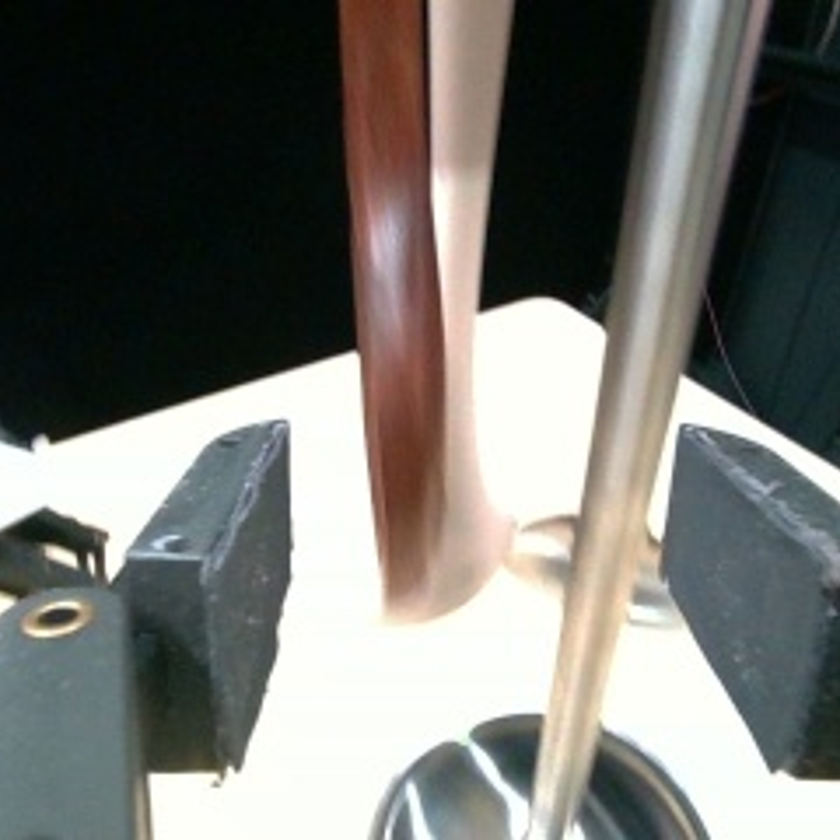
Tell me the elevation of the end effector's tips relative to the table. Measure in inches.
10.2
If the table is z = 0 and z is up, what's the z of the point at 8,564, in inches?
4.1
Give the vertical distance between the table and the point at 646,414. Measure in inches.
9.1
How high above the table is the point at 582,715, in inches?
4.6
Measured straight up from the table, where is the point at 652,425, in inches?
8.9
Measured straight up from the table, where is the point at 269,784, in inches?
0.0
